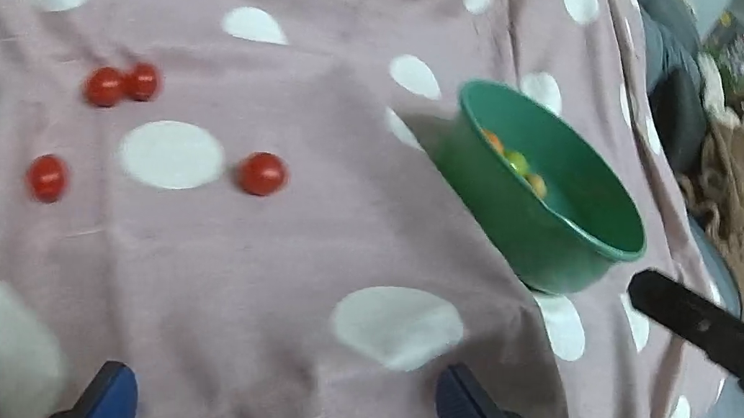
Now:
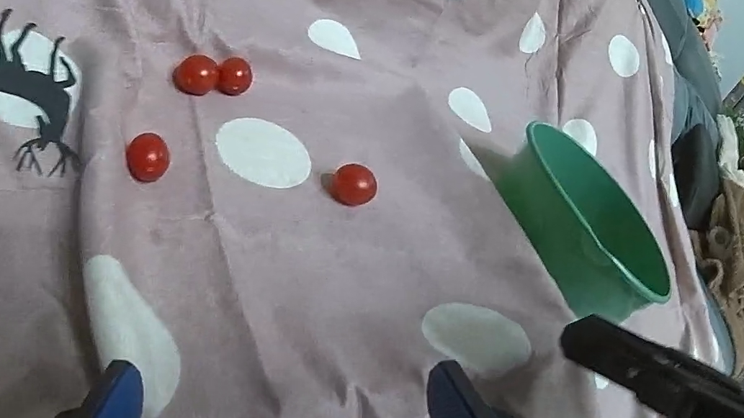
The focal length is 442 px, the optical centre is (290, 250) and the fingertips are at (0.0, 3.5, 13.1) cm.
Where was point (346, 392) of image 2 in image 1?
[218, 399]
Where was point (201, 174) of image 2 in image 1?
[101, 187]
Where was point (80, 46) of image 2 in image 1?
out of view
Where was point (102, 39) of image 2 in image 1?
[7, 69]
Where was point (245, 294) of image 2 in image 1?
[132, 305]
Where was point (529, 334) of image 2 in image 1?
[462, 314]
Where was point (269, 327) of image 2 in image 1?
[152, 337]
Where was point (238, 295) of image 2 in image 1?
[125, 306]
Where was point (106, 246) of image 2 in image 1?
out of view
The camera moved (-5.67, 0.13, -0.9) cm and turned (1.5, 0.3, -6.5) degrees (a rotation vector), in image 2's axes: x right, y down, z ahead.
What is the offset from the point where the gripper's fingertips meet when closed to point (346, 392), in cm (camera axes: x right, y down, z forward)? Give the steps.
Match in image 1: (218, 399)
Lens distortion: small
With the camera's turn undone = (218, 399) rotated by (-1.5, -0.3, 6.5) degrees = (198, 403)
Shift in x = 198 - 346 = -148 px
Pixels from centre = 198 - 290 = -92 px
Depth = (focal length * move right - pixels from centre * move ahead) / shift = (442 * (-5.67) - (-92) * (-0.9)) / (-148) = (-2506.14 - 82.8) / (-148) = -2588.94 / (-148) = 17.5 cm
Right of the camera: about 2.3 cm
Down from the camera: about 5.9 cm
From the fingertips = (right, down, depth) - fingertips = (2.3, 5.9, 17.5) - (0.0, 3.5, 13.1) = (2.3, 2.4, 4.4) cm
Between the fingers? no
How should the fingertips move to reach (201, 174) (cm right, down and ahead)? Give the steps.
Match in image 1: (101, 187)
Lens distortion: too large to triangulate
Estimated depth: about 25.8 cm
Right of the camera: about -5.4 cm
Down from the camera: about -4.6 cm
From the fingertips = (right, down, depth) - fingertips = (-5.4, -4.6, 25.8) - (0.0, 3.5, 13.1) = (-5.4, -8.1, 12.7) cm
Between the fingers? no
